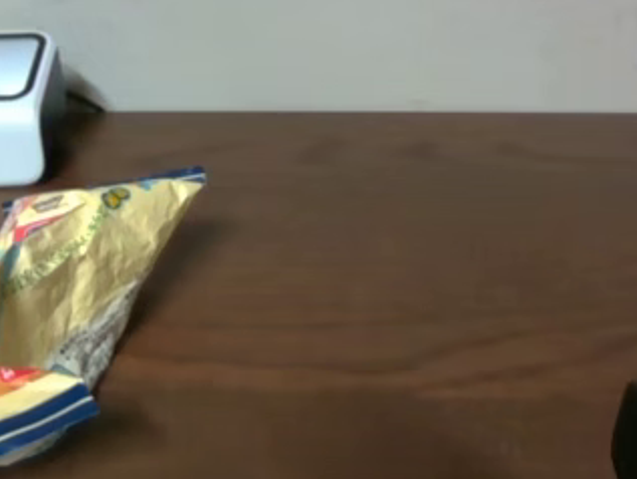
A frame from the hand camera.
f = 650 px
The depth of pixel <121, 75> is 59 centimeters.
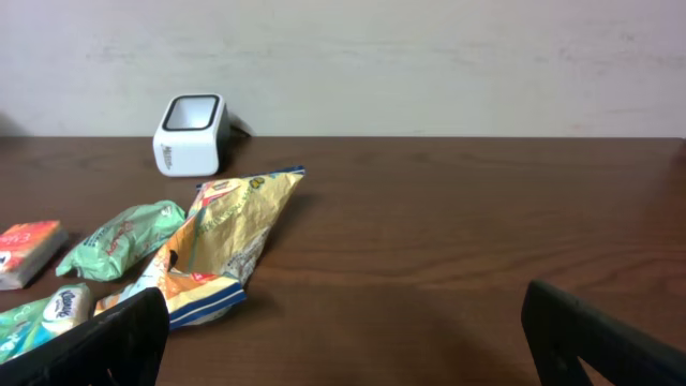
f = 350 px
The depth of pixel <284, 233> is 39 centimeters.
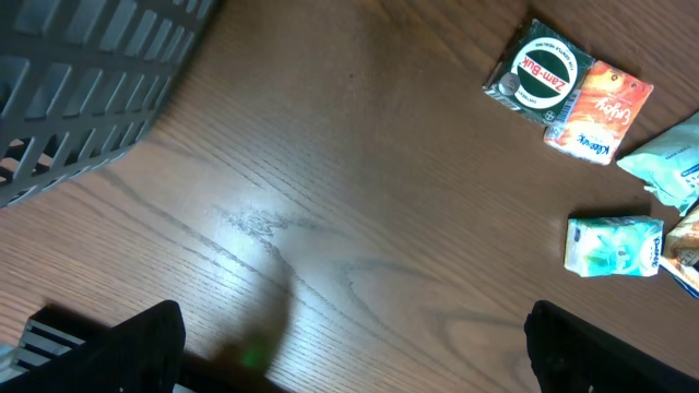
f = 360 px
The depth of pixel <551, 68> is 29 centimeters.
